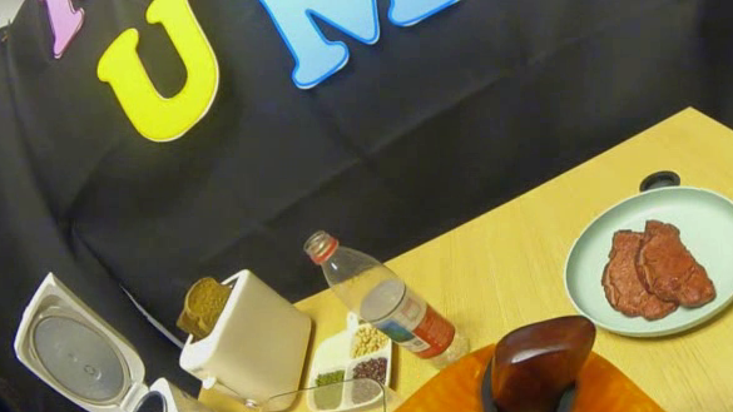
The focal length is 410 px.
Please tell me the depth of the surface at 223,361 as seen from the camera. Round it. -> 20 inches
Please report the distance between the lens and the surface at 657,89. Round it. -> 21 inches
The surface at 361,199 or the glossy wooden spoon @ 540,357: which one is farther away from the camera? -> The surface at 361,199
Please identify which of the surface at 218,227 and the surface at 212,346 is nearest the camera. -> The surface at 212,346
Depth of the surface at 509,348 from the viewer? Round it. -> 4 inches
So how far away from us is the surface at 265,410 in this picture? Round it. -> 21 inches
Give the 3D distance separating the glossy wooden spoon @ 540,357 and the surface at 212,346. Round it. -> 20 inches
